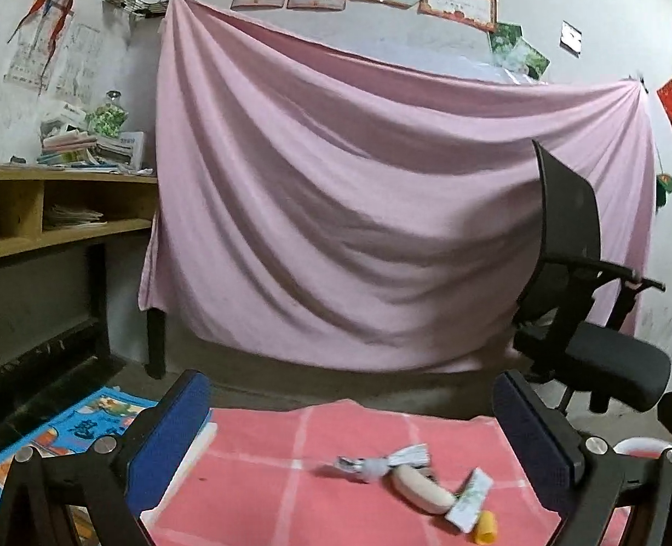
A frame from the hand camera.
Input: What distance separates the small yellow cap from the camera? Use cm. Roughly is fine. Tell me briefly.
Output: About 18 cm.
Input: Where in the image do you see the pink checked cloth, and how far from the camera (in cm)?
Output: (291, 499), 20 cm
